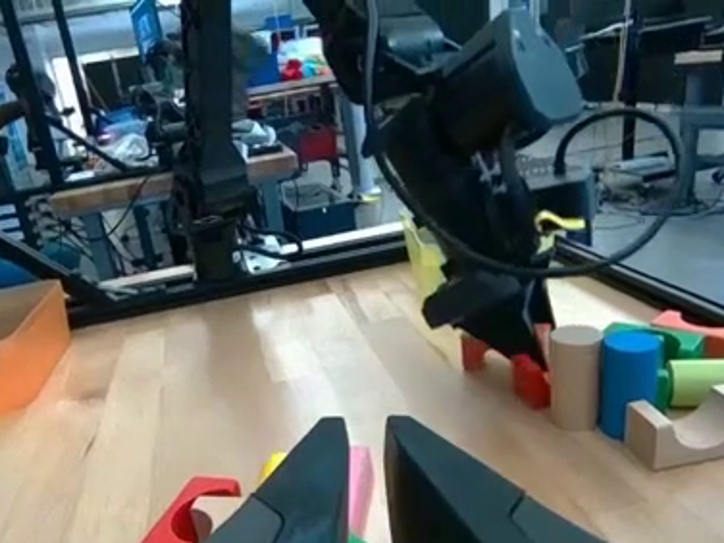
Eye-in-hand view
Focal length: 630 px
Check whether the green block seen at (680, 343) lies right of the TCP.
yes

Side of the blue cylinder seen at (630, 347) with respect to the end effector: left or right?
right

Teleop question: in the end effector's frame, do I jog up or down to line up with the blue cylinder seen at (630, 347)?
down

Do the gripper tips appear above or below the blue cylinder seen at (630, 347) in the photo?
below

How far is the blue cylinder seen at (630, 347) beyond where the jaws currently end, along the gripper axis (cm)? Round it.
24

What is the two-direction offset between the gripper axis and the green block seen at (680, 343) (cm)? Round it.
right 24; down 9

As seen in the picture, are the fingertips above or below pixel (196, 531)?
above

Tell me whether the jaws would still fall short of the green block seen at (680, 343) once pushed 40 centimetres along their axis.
no

